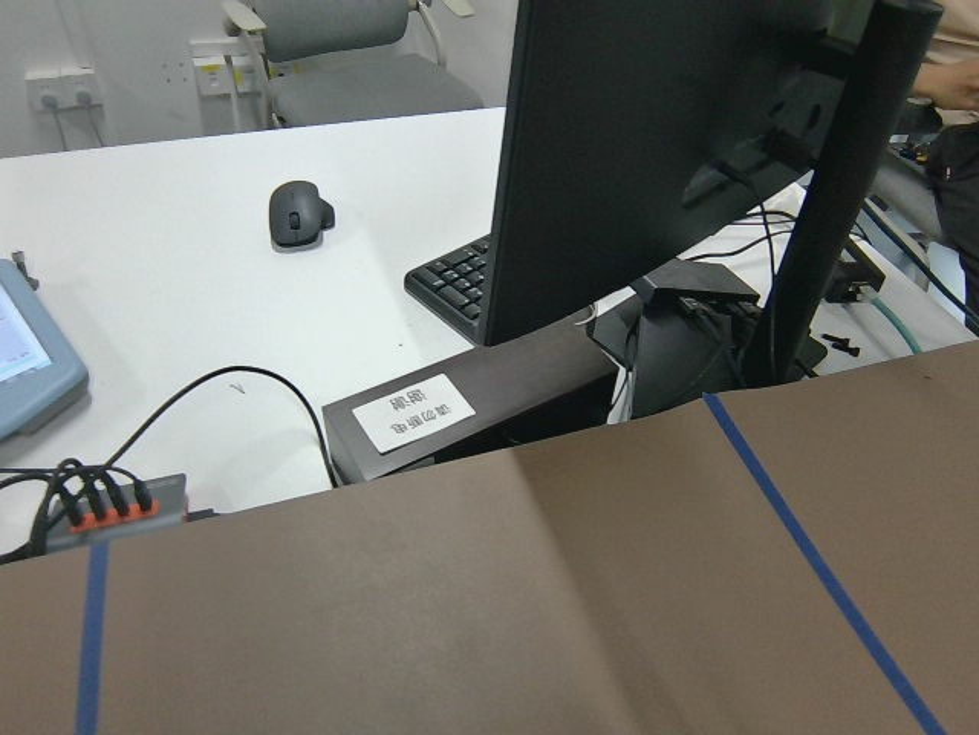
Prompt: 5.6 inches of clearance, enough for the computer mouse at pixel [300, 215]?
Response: Yes

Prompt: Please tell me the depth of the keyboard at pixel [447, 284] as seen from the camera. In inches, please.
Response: Around 28.6 inches.

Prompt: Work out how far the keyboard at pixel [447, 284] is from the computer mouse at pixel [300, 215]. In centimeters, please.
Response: My estimate is 19.3 centimeters.

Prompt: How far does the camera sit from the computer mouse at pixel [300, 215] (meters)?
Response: Around 0.780 meters.

